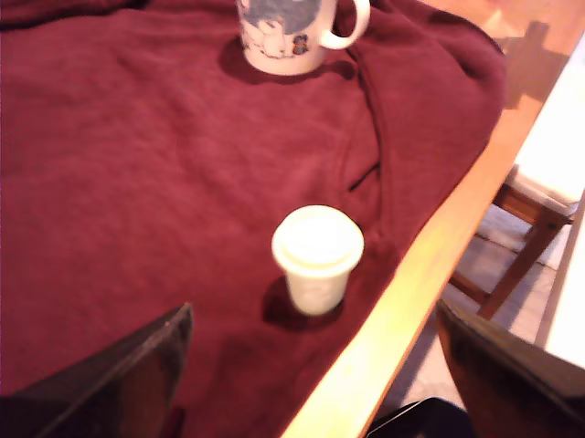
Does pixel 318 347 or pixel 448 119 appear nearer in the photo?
pixel 318 347

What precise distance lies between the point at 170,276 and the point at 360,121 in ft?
0.527

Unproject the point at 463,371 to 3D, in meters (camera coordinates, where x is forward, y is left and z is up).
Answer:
(0.108, -0.044, -0.039)

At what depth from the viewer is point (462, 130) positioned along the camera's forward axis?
0.856ft

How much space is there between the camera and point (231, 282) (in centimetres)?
19.9

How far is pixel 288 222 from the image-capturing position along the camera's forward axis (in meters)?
0.173

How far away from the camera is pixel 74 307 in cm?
18.8

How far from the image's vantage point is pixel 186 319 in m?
0.125

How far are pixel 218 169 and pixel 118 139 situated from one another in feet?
0.242

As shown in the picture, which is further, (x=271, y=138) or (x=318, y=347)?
(x=271, y=138)

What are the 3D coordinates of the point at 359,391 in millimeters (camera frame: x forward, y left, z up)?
(171, -27, -70)

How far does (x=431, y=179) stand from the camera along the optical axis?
23.5cm

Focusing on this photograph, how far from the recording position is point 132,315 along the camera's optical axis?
0.186 meters

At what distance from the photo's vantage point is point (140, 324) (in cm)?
18.4

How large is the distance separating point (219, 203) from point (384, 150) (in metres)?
0.103

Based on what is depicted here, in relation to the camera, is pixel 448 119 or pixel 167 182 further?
pixel 448 119

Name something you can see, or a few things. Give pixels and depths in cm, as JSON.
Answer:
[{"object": "chair", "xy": [535, 210], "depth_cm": 68.9}, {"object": "pale cream coffee capsule", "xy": [317, 258], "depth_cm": 15.9}, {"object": "white coffee cup", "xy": [291, 35], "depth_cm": 30.7}, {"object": "table", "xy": [137, 173], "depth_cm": 24.8}]

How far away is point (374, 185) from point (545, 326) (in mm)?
110
